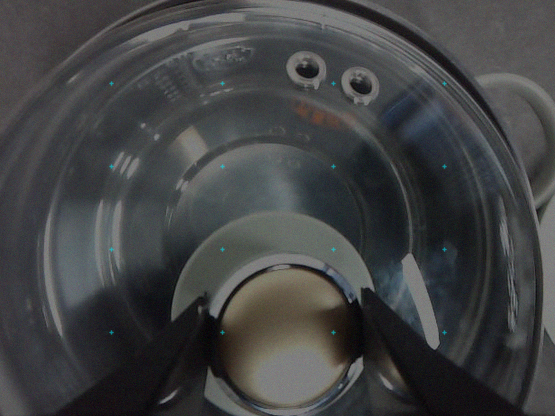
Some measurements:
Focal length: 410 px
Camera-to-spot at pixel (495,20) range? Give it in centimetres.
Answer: 31.6
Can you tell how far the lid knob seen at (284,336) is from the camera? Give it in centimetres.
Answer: 9.8
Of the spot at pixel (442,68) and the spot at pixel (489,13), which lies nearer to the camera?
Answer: spot at pixel (442,68)
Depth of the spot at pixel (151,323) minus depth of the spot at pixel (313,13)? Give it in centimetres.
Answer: 8.6
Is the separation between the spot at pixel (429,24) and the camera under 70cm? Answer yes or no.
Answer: Yes.
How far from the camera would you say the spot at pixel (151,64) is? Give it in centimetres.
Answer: 17.4
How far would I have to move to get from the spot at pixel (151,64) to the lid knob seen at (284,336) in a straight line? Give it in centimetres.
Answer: 13.1
